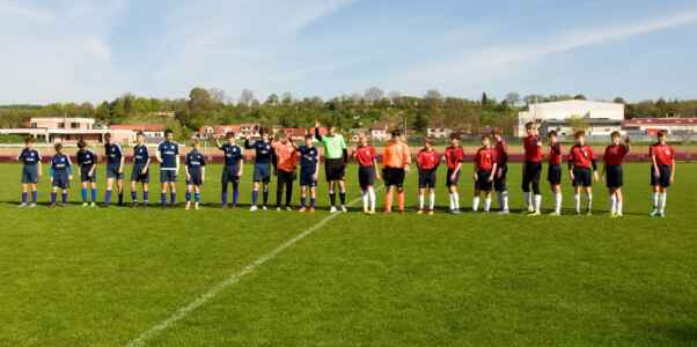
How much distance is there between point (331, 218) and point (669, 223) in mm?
7233

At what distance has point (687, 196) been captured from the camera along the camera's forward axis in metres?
19.0

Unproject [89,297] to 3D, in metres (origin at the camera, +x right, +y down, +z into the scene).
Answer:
(-2.97, 1.43, 7.06)

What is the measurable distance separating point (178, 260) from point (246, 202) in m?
8.54

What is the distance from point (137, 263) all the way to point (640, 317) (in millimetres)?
6712

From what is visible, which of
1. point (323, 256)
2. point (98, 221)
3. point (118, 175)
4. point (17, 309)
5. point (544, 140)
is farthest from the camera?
point (544, 140)

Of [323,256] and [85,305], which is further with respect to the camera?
[323,256]

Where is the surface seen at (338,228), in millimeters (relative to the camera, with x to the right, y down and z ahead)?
(-199, 1115, 12445)

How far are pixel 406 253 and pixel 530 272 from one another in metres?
2.07

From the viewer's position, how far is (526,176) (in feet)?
48.2

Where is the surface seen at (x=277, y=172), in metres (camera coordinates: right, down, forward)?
(-1.82, -0.01, 15.70)

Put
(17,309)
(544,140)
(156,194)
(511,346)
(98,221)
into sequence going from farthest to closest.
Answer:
(544,140) → (156,194) → (98,221) → (17,309) → (511,346)

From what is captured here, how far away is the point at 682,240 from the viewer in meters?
10.8

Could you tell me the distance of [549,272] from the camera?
8.30 meters

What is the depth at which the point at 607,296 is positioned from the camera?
7020 millimetres

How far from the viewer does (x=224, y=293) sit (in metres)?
7.26

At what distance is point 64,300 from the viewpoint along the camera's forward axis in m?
6.95

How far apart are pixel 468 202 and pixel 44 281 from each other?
1224cm

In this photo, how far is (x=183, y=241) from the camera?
10961mm

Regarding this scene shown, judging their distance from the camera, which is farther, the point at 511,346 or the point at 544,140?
the point at 544,140

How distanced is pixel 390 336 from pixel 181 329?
2.03 m

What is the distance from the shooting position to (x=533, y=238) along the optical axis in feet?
36.2

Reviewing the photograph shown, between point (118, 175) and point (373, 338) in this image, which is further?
point (118, 175)
